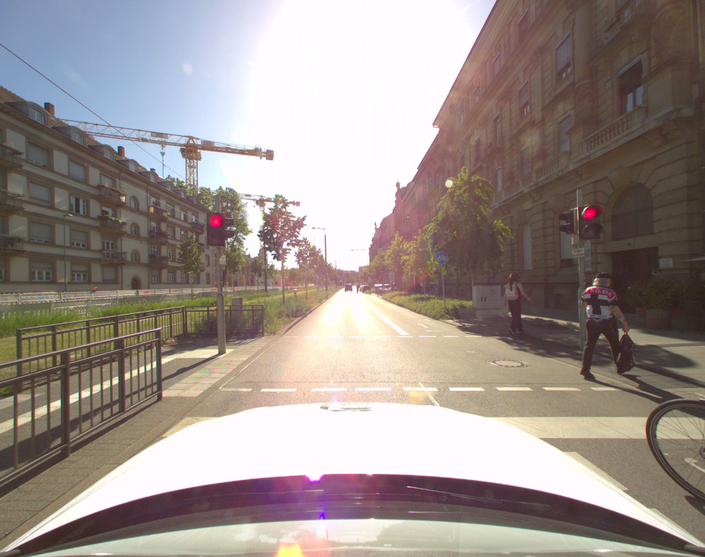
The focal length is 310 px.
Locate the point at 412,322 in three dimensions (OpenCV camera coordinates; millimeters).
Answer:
(2440, 1808, 12987)

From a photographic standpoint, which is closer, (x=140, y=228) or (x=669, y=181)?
(x=669, y=181)

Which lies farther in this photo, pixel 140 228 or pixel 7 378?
pixel 140 228

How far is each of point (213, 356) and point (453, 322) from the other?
9381 mm

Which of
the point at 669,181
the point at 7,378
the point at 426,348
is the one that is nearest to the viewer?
the point at 7,378

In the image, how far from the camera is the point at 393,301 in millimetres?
27948

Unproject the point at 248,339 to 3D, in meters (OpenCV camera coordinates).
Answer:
(-2.97, 1.73, 8.81)

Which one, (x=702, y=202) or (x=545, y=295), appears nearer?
(x=702, y=202)

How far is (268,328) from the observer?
1037 cm

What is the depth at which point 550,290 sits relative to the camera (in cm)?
1655

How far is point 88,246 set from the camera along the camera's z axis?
29632 millimetres

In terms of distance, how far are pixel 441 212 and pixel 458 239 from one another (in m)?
1.74

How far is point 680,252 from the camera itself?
397 inches

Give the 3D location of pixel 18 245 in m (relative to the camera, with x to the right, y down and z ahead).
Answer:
(-25.55, -2.43, 23.12)

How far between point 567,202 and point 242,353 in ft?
52.3

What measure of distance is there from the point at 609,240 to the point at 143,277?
43.5 metres

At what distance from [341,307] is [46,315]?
15.1m

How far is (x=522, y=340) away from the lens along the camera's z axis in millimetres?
8591

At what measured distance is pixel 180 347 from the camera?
7874 mm

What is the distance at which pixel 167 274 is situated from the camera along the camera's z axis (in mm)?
42629

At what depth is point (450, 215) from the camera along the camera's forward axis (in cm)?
1651

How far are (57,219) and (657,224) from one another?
39.1 meters

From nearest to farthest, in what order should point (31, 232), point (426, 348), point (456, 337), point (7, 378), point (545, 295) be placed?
1. point (7, 378)
2. point (426, 348)
3. point (456, 337)
4. point (545, 295)
5. point (31, 232)
